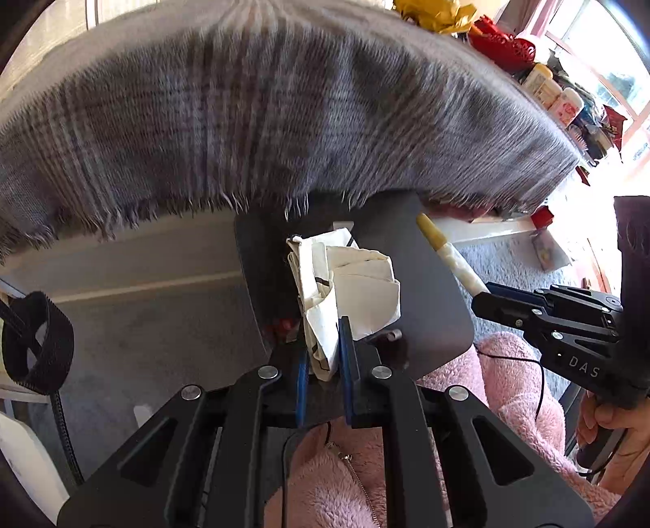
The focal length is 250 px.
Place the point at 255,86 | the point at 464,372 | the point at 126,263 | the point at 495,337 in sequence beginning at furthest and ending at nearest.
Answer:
the point at 495,337 > the point at 126,263 > the point at 464,372 > the point at 255,86

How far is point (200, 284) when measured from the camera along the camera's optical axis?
14.36 inches

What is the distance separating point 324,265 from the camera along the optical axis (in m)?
0.114

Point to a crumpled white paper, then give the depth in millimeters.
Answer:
(345, 284), 119 millimeters

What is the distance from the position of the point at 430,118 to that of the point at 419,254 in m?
0.133

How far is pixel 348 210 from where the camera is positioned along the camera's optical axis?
0.768 ft

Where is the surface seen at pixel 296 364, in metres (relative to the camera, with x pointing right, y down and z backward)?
(-0.010, 0.036, -0.082)

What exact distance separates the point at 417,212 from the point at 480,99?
142mm

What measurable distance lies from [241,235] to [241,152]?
0.243 feet

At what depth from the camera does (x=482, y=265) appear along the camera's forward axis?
0.574m

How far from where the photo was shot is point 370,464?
181 millimetres

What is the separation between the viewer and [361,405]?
0.064m

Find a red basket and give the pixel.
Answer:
(504, 48)

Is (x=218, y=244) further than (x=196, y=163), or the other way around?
(x=218, y=244)

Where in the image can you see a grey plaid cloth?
[284, 113]

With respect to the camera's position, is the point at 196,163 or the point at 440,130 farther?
the point at 440,130

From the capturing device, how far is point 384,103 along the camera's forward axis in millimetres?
132

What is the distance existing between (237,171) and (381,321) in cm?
13.2

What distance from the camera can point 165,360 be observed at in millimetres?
321

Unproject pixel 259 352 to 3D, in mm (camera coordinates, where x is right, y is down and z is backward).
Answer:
(-104, 142, -367)

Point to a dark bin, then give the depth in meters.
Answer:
(439, 308), 0.220 meters
